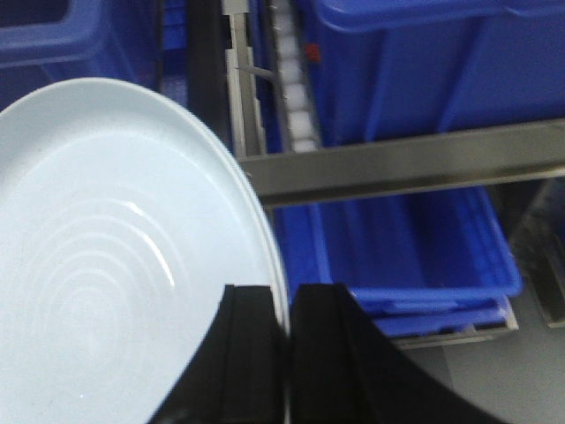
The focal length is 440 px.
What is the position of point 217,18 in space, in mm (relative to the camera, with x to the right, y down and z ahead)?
(-69, -191, 472)

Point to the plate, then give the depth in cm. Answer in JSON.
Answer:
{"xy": [116, 265], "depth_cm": 15.5}

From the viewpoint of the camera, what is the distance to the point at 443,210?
89.3cm

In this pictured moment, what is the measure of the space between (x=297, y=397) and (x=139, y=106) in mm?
109

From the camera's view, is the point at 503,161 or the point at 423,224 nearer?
the point at 503,161

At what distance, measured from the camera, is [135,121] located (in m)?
0.152

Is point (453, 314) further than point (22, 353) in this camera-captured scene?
Yes

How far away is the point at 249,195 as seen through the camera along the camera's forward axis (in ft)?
0.412

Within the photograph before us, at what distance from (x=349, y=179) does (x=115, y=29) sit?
245 millimetres

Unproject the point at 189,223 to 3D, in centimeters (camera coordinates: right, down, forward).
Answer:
(-3.1, 0.8, 14.5)

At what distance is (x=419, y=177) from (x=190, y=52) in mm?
267

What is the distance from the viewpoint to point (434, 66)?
1.062ft

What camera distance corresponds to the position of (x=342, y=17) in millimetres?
270

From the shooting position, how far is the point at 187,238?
0.145 m

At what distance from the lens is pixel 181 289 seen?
0.145 metres

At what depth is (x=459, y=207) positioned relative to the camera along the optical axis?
0.840 m

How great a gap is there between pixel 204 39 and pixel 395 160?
23.0cm

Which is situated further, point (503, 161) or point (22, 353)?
point (503, 161)
